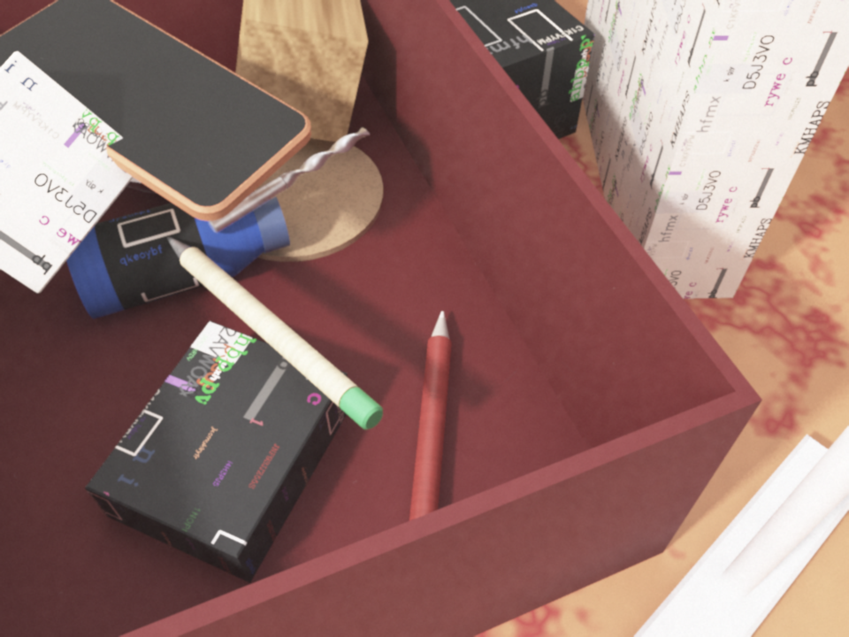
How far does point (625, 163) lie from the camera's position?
405mm

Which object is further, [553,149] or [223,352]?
[223,352]

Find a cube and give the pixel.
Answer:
(306, 57)

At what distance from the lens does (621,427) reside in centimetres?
31.5

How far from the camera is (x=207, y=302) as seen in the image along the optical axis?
0.402 m

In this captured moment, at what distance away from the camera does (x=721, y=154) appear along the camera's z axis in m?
0.330

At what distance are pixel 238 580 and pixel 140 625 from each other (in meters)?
0.039

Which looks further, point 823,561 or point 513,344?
point 513,344

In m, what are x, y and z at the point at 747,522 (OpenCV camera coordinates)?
(0.130, 0.082, 0.323)

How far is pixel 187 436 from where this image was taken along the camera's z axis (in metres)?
0.324

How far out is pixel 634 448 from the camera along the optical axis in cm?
22.2

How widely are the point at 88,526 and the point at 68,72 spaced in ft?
0.640

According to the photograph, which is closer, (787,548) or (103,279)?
(787,548)

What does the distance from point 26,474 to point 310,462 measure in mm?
124

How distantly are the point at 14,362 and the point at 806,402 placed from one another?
0.372 meters

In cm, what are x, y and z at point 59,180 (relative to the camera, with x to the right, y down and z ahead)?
(-14.7, -5.6, 32.3)

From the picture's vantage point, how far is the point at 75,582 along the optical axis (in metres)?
0.317

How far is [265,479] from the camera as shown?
312 millimetres
